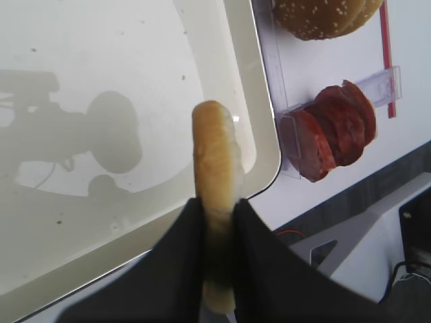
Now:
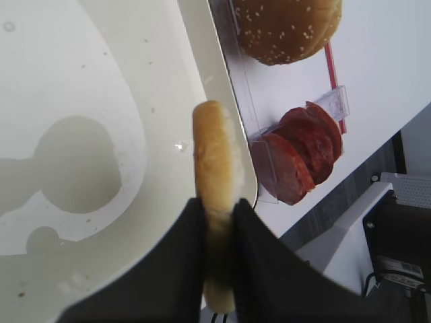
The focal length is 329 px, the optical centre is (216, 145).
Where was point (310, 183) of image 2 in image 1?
[331, 163]
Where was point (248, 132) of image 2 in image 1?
[277, 107]
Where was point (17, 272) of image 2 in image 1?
[57, 204]
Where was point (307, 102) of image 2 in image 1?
[344, 81]
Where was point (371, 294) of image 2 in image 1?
[397, 285]
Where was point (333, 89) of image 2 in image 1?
[386, 69]
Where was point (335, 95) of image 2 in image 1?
[386, 75]
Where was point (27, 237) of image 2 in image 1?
[67, 177]
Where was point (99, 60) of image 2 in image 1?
[136, 28]
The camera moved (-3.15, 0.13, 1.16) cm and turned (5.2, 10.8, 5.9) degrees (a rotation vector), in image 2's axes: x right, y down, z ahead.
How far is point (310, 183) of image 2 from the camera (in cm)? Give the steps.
Match in image 1: (331, 163)
Lens distortion: small
With the camera's turn undone = (331, 163) rotated by (-5.2, -10.8, -5.9) degrees = (268, 183)
Parallax in x = 268 - 310 = -42 px
Pixels from centre = 268 - 216 = 52 px
Depth = (focal length * move right - pixels from centre * move ahead) / parallax = (329 * (-3.15) - 52 * 1.16) / (-42) = (-1036.35 - 60.32) / (-42) = -1096.67 / (-42) = 26.1 cm
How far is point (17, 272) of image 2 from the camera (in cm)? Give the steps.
Match in image 1: (57, 204)
Lens distortion: small
With the camera's turn undone = (57, 204) rotated by (-5.2, -10.8, -5.9) degrees = (-24, 267)
Parallax in x = -24 - 17 = -41 px
Pixels from centre = -24 - 216 = -240 px
Depth = (focal length * move right - pixels from centre * move ahead) / parallax = (329 * (-3.15) - (-240) * 1.16) / (-41) = (-1036.35 - (-278.4)) / (-41) = -757.95 / (-41) = 18.5 cm
